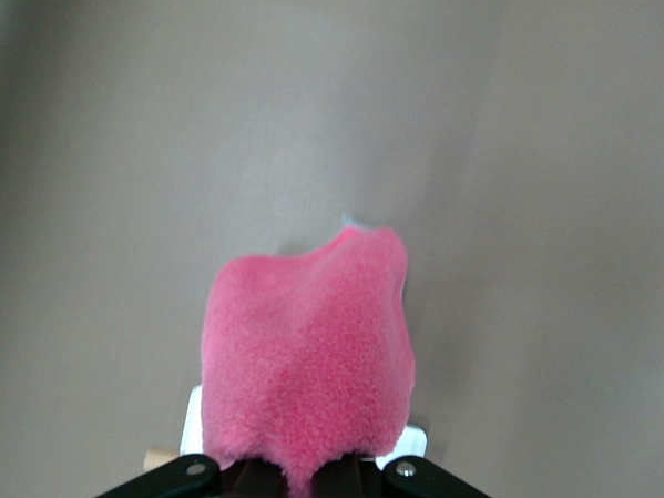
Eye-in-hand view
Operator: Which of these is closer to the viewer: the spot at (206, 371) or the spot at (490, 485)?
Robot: spot at (206, 371)
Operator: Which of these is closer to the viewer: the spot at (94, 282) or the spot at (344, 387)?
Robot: spot at (344, 387)
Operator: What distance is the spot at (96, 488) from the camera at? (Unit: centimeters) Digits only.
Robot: 43.3
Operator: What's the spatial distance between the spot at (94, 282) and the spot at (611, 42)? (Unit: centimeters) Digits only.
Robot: 56.0
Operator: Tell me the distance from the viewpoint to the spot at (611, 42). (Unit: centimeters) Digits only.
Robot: 41.5
